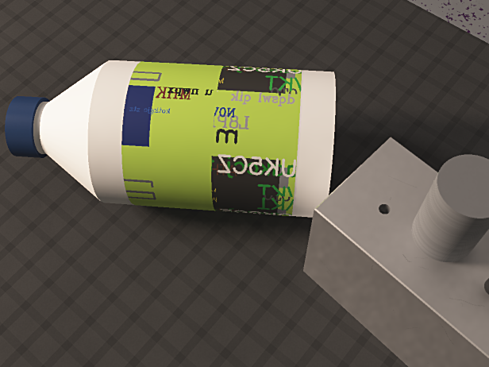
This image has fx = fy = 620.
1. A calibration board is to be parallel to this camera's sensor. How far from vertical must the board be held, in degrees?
About 62 deg.
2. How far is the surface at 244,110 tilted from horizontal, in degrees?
About 10 deg.
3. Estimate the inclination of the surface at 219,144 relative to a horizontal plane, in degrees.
About 37 deg.
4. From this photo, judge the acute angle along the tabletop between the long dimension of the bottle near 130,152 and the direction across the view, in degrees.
About 5 deg.
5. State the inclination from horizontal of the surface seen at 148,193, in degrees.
About 83 deg.
